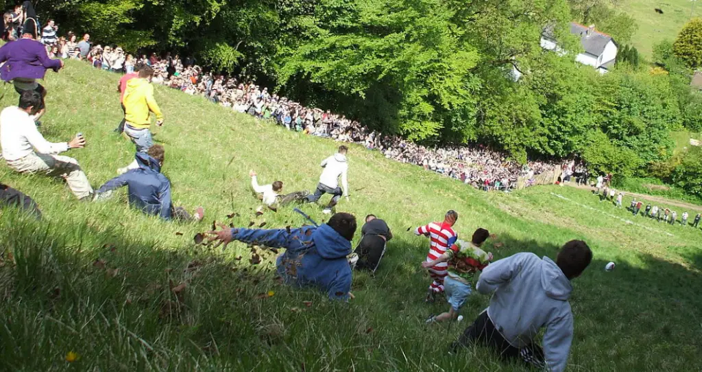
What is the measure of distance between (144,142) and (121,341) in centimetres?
942

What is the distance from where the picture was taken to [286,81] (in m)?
40.4

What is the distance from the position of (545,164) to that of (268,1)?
135 feet

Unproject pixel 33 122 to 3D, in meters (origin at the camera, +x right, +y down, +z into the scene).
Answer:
(-3.87, -0.77, 6.97)

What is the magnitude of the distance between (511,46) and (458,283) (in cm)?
4356

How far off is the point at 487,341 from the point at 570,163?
6918cm

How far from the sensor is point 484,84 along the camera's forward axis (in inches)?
2030

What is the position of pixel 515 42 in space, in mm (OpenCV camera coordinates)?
(13765, -11983, 48031)

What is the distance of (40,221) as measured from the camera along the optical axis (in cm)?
448

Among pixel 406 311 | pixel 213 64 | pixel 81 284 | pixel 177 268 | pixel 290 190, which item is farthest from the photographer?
pixel 213 64

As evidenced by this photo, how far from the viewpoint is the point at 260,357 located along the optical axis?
3006 mm

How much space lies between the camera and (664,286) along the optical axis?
2345cm

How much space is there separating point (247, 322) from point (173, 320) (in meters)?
0.46

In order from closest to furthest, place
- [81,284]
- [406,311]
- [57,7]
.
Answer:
[81,284]
[406,311]
[57,7]

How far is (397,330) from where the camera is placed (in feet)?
15.4

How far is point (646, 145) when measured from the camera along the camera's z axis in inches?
2995

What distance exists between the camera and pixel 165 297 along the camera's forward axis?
3.50m

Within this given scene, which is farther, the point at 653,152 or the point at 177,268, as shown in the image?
the point at 653,152

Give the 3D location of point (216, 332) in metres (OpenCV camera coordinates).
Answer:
(-0.81, 0.88, 3.44)

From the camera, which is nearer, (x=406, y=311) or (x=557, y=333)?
(x=557, y=333)

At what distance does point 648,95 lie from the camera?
7638 cm

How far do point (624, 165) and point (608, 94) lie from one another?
961cm
